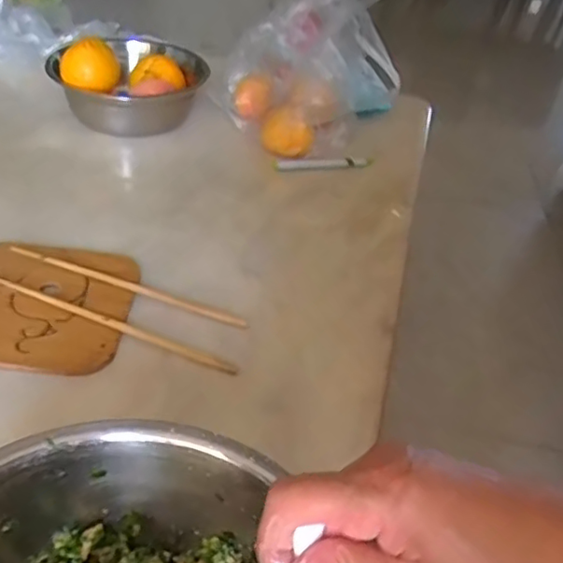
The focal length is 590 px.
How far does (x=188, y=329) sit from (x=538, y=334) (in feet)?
2.892

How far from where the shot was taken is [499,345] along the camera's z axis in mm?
1142

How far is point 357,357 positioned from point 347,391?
0.044 m

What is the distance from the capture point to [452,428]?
1.006 metres

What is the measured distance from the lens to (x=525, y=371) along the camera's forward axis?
1.100 meters

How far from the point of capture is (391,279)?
607 millimetres

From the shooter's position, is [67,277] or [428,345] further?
[428,345]

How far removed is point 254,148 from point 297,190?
0.110 m

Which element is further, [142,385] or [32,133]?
[32,133]

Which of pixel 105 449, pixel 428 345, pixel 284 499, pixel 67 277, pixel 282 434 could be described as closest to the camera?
pixel 284 499

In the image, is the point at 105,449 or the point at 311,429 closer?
the point at 105,449

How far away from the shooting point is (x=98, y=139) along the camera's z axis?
0.787 meters

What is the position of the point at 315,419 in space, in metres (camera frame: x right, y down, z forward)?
(0.026, 0.107, 0.453)

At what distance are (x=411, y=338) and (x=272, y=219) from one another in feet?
1.751

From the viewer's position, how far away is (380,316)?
0.566m

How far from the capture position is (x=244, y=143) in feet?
2.649

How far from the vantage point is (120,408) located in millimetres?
450

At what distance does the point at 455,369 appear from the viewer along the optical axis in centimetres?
108.0

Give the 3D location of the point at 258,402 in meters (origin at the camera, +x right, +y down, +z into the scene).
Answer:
(-0.019, 0.097, 0.465)

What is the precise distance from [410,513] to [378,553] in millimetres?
26

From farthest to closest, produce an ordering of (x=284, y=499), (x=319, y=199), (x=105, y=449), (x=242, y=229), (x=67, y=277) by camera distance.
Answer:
(x=319, y=199) → (x=242, y=229) → (x=67, y=277) → (x=105, y=449) → (x=284, y=499)

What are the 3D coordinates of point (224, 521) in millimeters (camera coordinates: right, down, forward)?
(-32, 137, 328)

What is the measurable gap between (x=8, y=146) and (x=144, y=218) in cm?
24.9
